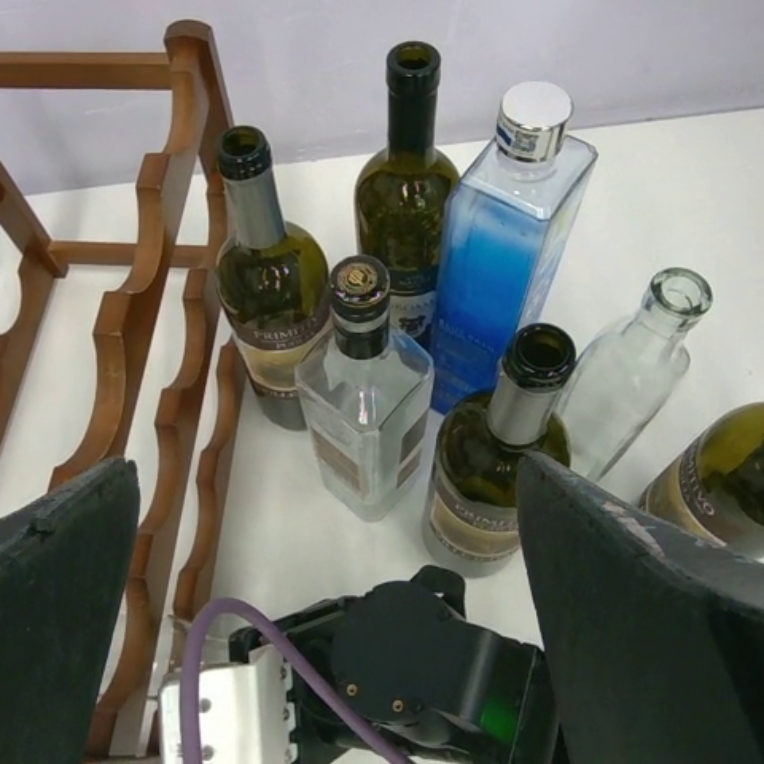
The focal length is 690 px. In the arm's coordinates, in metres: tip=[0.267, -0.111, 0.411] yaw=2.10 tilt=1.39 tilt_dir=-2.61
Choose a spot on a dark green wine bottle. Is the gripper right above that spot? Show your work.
Dark green wine bottle: pixel (409, 175)
Where the gripper would land: (351, 615)
Gap right in the image ≈ 0.043 m
Gap up in the image ≈ 0.272 m
Image right, in the arm's axes = (cos(yaw), sin(yaw)) = (cos(2.10), sin(2.10)) = (-0.505, 0.863)
Image up, in the arm's axes = (-sin(yaw), cos(yaw)) = (-0.863, -0.505)
Move = gap right · image right + gap up · image up = 0.043 · (-0.505, 0.863) + 0.272 · (-0.863, -0.505) = (-0.256, -0.100) m
New position = tip + move = (0.267, -0.111) + (-0.256, -0.100) = (0.011, -0.211) m
Length of the move = √((-0.256)² + (-0.100)²) = 0.275 m
Lined up (within 0.02 m)? 0.275 ≥ 0.02, so no
